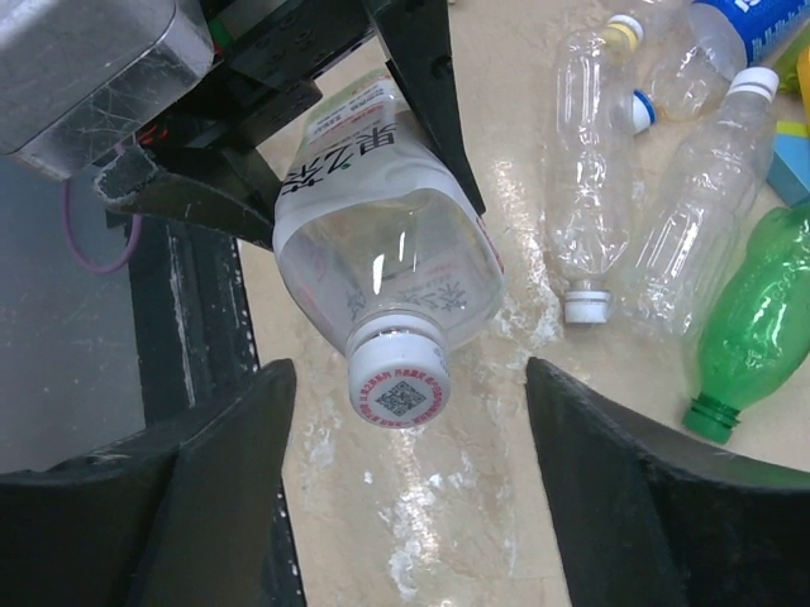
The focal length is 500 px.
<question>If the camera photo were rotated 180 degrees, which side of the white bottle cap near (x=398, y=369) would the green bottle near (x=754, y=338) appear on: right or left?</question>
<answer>left</answer>
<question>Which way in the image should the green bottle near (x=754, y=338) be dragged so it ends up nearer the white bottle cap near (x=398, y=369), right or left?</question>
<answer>left</answer>
